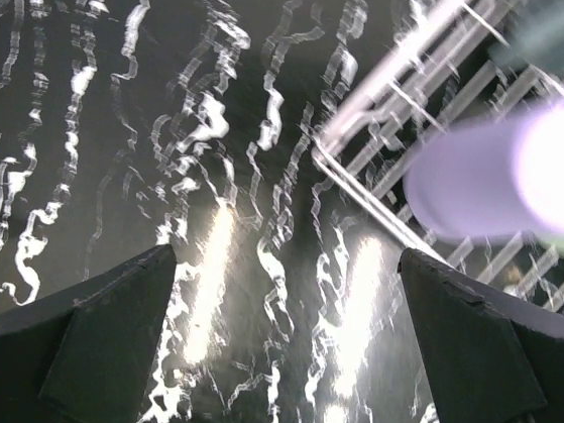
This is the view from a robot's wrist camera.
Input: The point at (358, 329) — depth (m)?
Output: The depth is 0.348 m.
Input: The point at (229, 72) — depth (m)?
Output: The depth is 0.352 m.
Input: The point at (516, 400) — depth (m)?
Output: The depth is 0.074 m.
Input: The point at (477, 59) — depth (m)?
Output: The depth is 0.341 m.
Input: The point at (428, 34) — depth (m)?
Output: The depth is 0.343 m.
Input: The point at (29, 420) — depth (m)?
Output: The depth is 0.071 m.
